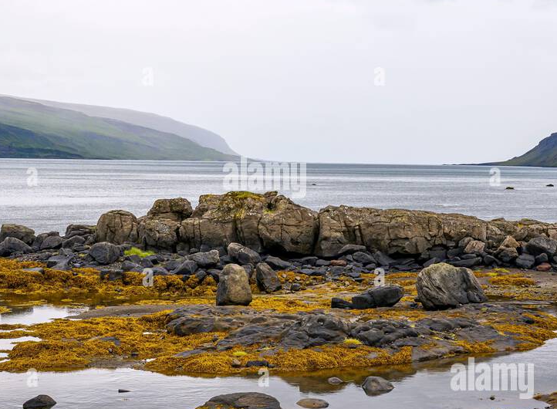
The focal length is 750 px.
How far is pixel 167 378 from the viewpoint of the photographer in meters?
22.8

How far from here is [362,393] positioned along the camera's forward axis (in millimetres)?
21310

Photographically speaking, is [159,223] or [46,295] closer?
[46,295]

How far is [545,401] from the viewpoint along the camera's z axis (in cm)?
1995

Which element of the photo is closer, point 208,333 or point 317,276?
point 208,333

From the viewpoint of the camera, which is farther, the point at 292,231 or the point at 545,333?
the point at 292,231

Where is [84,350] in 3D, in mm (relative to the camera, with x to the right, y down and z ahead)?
(-6773, 5107, 25814)

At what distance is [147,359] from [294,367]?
16.9 ft

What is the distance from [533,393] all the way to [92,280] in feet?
91.6

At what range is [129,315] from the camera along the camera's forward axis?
108 feet

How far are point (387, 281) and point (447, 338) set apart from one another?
16.9 meters

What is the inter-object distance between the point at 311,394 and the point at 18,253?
119 ft

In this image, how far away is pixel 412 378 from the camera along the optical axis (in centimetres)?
2294

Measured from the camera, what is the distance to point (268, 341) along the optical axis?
26.5 meters

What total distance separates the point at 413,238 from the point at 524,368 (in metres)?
26.9

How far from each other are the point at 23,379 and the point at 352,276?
25.8 meters

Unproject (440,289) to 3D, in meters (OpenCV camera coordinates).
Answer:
(7.33, 3.83, 33.75)

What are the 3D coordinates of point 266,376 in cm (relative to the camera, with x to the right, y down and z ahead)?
(-38, 535, 2315)

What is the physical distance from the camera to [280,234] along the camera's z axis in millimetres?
51270

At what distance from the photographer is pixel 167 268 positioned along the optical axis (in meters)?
45.3

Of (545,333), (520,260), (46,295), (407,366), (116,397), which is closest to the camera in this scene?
(116,397)

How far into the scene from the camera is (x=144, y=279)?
42282 millimetres

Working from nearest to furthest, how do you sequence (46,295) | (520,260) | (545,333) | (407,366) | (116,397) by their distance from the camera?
(116,397) < (407,366) < (545,333) < (46,295) < (520,260)
